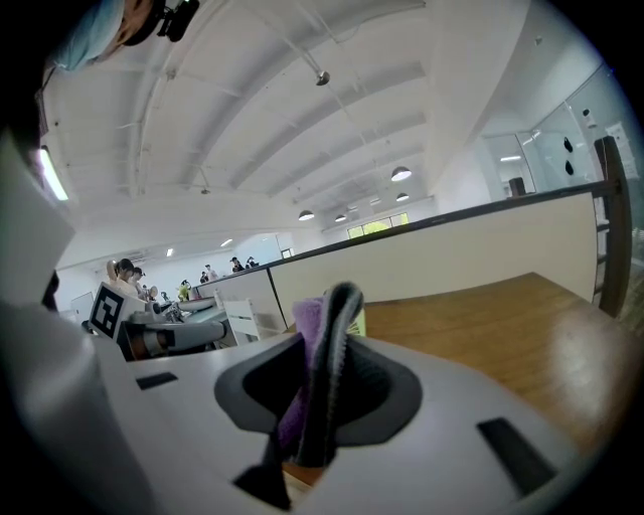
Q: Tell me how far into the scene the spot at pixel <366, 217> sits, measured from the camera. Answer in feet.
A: I'd estimate 19.6 feet.
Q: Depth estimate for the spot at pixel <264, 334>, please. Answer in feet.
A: Roughly 3.6 feet.
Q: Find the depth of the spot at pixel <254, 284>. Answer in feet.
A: The spot at pixel <254, 284> sits about 3.3 feet away.
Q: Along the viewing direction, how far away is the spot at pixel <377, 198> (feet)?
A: The camera is 18.7 feet from the spot at pixel <377, 198>.
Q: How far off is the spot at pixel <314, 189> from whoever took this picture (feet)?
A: Roughly 17.2 feet from the viewpoint.
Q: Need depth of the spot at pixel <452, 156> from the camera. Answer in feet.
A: I'd estimate 8.2 feet.
